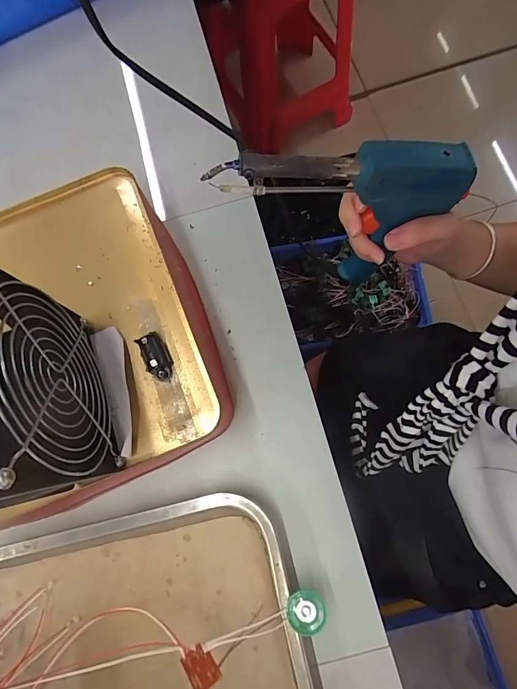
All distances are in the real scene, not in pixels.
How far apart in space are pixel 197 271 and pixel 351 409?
25.6 centimetres

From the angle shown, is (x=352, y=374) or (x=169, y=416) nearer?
(x=169, y=416)

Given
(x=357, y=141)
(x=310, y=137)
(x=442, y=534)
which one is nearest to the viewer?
(x=442, y=534)

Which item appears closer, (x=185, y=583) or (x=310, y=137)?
(x=185, y=583)

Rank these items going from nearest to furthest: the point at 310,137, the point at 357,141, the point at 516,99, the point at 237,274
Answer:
the point at 237,274 < the point at 310,137 < the point at 357,141 < the point at 516,99

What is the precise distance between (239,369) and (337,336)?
0.526 meters

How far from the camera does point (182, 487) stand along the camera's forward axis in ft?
1.007

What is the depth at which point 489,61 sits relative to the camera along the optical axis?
1366 millimetres

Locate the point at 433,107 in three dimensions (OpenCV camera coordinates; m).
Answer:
(0.692, -0.940, 1.443)

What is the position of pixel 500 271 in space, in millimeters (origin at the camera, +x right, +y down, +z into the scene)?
(256, -77, 385)

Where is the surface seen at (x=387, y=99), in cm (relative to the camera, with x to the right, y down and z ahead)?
(47.0, -89.0, 132.5)

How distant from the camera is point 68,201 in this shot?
0.305 m

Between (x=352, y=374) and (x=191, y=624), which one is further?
(x=352, y=374)

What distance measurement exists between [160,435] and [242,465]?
8.6 centimetres

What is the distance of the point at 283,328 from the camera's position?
0.339 meters

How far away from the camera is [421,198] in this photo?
263mm

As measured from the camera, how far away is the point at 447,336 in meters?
0.488

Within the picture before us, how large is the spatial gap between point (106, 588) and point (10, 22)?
64.7cm

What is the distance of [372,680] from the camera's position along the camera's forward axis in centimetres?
27.0

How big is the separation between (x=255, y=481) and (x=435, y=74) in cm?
164.2

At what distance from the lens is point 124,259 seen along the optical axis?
0.292m

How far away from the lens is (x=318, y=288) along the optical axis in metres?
0.819

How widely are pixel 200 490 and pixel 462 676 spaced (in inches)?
34.45
